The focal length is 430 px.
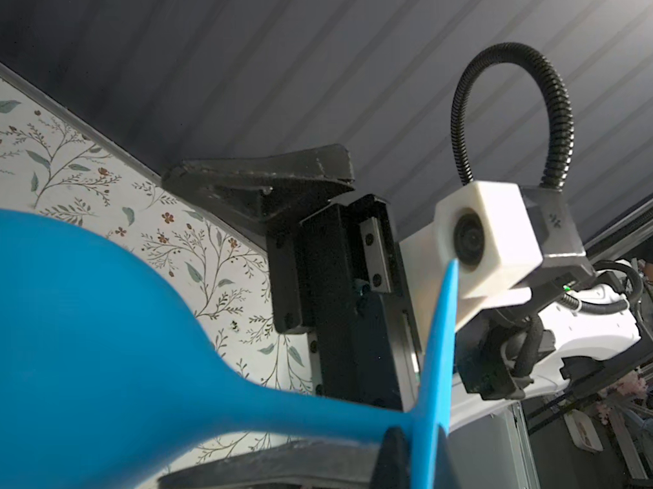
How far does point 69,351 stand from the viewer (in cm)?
10.1

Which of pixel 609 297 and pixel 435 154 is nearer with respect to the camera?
pixel 609 297

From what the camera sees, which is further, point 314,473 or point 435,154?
point 435,154

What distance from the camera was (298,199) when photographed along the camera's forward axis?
8.37 inches

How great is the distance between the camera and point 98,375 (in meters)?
0.103

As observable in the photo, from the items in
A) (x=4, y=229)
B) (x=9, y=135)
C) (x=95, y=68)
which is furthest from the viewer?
(x=95, y=68)

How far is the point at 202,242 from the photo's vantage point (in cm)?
66.7

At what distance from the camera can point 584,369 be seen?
1.503 feet

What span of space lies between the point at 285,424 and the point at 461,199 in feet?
0.293

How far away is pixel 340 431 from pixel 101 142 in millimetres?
648

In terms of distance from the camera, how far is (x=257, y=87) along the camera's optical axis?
62.9 cm

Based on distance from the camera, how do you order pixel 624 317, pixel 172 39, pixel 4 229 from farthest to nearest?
pixel 172 39 → pixel 624 317 → pixel 4 229

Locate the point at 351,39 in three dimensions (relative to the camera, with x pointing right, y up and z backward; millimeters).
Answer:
(36, 258, -565)

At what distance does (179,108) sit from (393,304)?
0.575 metres

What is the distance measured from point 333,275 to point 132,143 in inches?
23.85

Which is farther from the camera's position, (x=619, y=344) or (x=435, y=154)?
(x=435, y=154)

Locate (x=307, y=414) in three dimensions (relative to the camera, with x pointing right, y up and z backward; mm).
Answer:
(-3, -36, -106)

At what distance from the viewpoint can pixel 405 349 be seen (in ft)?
0.619

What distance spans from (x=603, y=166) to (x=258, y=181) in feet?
2.081

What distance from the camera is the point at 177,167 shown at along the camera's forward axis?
17.4 centimetres

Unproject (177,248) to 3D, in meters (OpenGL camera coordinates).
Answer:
(-0.190, -0.001, -0.634)

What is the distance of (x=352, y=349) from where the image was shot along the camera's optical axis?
0.654 ft

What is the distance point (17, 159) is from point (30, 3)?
20.9 centimetres
